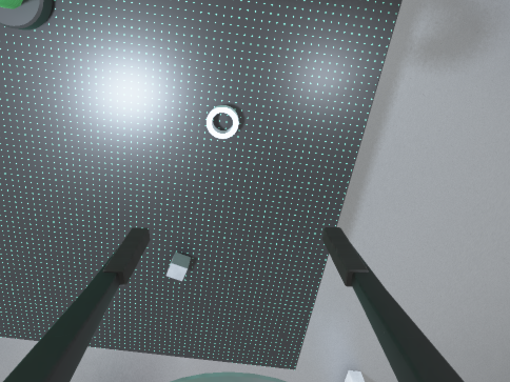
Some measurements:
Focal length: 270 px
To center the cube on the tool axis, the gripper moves 10.2 centimeters to the left and 24.7 centimeters down.
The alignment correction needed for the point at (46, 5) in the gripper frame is 25.6 centimeters to the left and 16.2 centimeters up.
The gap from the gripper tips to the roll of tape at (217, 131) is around 29.0 centimeters.
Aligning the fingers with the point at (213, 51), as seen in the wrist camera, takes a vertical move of 10.5 centimeters up.
